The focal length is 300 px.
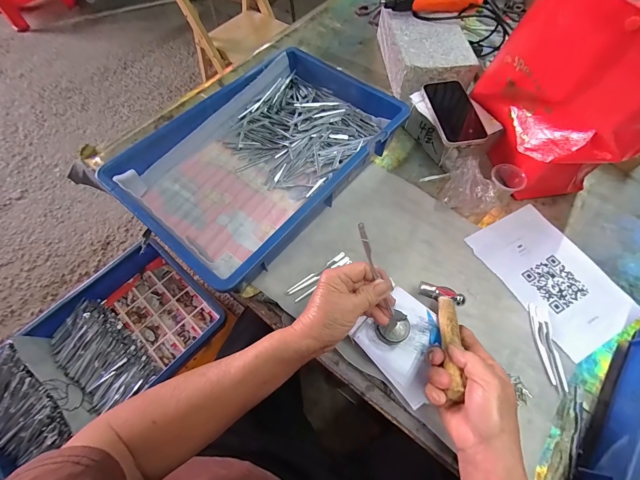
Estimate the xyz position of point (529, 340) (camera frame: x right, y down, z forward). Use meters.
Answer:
(0.282, 0.135, 0.399)

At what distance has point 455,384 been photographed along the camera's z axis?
0.930ft

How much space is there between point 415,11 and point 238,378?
0.71 m

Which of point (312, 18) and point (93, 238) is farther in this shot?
point (93, 238)

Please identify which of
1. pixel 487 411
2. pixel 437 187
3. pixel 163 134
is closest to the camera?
pixel 487 411

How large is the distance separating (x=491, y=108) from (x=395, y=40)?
0.24 metres

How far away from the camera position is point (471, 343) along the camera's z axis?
1.062 feet

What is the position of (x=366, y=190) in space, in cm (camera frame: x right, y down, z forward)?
(8.0, -8.4, 50.3)

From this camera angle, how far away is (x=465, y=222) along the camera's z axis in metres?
0.48

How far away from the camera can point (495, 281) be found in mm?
436

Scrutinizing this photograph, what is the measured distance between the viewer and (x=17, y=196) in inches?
41.06

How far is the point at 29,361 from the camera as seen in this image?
21.24 inches

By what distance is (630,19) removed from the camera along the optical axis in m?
0.28

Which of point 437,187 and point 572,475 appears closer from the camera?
point 572,475

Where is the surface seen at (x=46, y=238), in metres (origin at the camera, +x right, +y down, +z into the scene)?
(-0.918, -0.004, 0.993)

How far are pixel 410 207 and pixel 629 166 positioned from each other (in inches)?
15.59

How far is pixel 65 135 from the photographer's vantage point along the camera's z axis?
1.18 meters

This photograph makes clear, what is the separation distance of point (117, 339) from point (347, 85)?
667 millimetres

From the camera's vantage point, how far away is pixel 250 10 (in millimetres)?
1092

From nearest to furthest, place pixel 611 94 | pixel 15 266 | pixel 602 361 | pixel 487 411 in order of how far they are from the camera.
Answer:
pixel 487 411 < pixel 611 94 < pixel 602 361 < pixel 15 266

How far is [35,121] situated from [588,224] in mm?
1754

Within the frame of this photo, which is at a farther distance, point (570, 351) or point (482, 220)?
point (482, 220)

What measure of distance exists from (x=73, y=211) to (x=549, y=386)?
1361 millimetres
